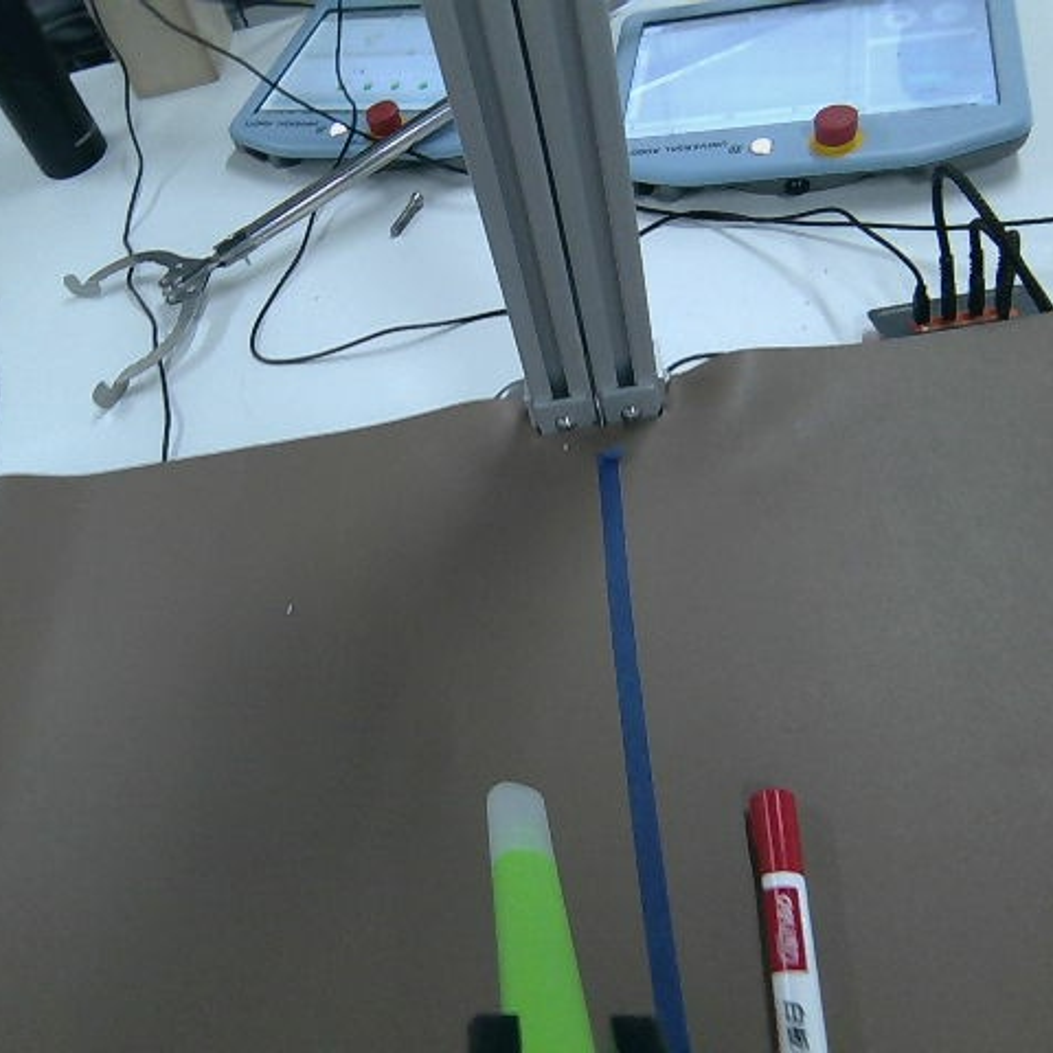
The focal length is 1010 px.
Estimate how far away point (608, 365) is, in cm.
48.1
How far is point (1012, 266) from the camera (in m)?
0.547
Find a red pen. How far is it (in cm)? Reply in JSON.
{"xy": [775, 834], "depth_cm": 37.3}
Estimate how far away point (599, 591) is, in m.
0.463
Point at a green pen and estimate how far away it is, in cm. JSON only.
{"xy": [542, 988], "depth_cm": 17.8}
